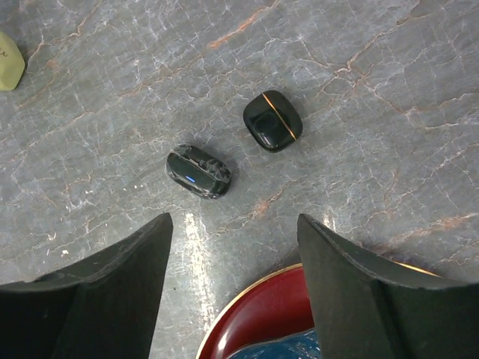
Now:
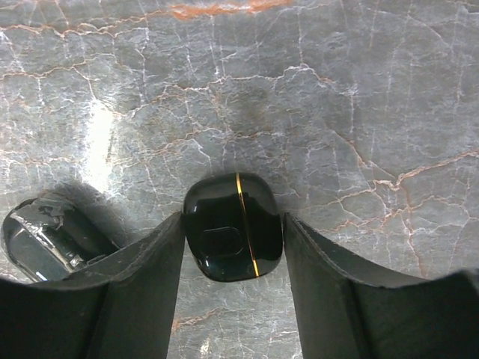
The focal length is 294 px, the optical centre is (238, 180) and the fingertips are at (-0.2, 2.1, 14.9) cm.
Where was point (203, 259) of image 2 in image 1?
[262, 138]
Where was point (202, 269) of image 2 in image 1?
[262, 146]
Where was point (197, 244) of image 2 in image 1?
[254, 132]
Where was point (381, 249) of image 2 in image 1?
[362, 106]
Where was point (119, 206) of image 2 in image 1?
[214, 142]
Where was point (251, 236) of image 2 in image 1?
[278, 116]
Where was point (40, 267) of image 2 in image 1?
[186, 173]
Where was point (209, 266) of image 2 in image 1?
[266, 140]
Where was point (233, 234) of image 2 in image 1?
[270, 115]
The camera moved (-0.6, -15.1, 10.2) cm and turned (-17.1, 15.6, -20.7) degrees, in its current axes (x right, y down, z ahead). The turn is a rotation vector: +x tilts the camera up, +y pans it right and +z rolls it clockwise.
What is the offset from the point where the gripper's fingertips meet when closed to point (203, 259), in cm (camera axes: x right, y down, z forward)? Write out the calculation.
Match in image 1: (262, 138)
Lens distortion: small
With the camera's turn undone = (262, 138) rotated by (17.1, -15.6, 20.7) degrees = (213, 40)
Parallax in y = 40 - 259 = -219 px
Pixels from centre = 40 - 180 = -140 px
Depth = (focal length × move down - pixels from centre × move ahead) / parallax = (294 × (-15.1) - (-140) × 10.2) / (-219) = (-4439.4 - (-1428)) / (-219) = -3011.4 / (-219) = 13.8 cm
Right of the camera = (x - centre x) × depth / focal length = (203 - 238) × 13.8 / 294 = -1.6 cm
Down from the camera = (y - centre y) × depth / focal length = (259 - 180) × 13.8 / 294 = 3.7 cm
Offset = (right, down, depth) - fingertips = (-1.6, 3.7, 13.8) - (-0.2, 2.1, 14.9) = (-1.4, 1.6, -1.1) cm
If I closed now, would that point be between the fingertips? yes
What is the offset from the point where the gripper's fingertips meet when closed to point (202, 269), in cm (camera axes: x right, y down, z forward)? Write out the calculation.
Match in image 1: (262, 146)
Lens distortion: small
With the camera's turn undone = (262, 146) rotated by (17.1, -15.6, 20.7) degrees = (210, 49)
Parallax in y = 49 - 269 = -220 px
Pixels from centre = 49 - 180 = -131 px
Depth = (focal length × move down - pixels from centre × move ahead) / parallax = (294 × (-15.1) - (-131) × 10.2) / (-220) = (-4439.4 - (-1336.2)) / (-220) = -3103.2 / (-220) = 14.1 cm
Right of the camera = (x - centre x) × depth / focal length = (202 - 238) × 14.1 / 294 = -1.7 cm
Down from the camera = (y - centre y) × depth / focal length = (269 - 180) × 14.1 / 294 = 4.3 cm
Offset = (right, down, depth) - fingertips = (-1.7, 4.3, 14.1) - (-0.2, 2.1, 14.9) = (-1.5, 2.2, -0.8) cm
If I closed now, would that point be between the fingertips? yes
